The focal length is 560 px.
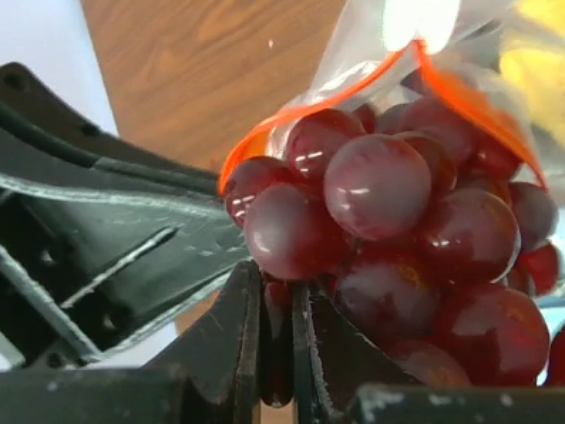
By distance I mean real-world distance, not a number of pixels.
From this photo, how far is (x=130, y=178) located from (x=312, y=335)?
0.316ft

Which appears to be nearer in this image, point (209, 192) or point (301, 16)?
point (209, 192)

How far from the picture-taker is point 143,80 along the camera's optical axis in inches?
28.03

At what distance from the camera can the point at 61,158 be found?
0.18 metres

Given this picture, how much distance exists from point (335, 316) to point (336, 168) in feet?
0.10

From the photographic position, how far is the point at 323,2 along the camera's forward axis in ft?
1.44

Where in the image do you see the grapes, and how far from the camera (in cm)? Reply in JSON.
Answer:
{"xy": [386, 207], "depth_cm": 11.2}

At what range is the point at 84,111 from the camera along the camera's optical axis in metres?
0.83

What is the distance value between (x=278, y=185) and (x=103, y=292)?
96mm

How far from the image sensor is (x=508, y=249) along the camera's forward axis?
120mm

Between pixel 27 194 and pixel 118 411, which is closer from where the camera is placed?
pixel 118 411

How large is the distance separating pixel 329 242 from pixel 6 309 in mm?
123

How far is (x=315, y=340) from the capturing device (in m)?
0.09

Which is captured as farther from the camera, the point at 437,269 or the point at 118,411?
the point at 437,269

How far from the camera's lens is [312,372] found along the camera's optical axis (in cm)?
7.8

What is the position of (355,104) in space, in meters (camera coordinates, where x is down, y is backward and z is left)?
(-0.028, -0.148, -0.019)

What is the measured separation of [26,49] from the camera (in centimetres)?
78.7

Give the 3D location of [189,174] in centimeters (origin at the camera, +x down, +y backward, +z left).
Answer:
(-1.2, -17.2, 2.8)
